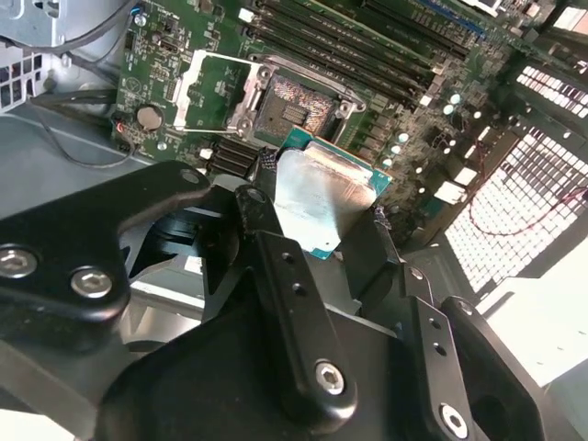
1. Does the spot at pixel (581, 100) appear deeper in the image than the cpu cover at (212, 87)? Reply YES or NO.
NO
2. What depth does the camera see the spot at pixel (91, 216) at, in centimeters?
7.5 cm
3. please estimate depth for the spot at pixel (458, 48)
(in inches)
10.6 in
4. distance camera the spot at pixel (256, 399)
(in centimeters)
6.0 cm
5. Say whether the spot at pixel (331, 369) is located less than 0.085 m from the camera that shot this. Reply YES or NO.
YES
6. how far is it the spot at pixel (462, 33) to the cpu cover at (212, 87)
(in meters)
0.196 m
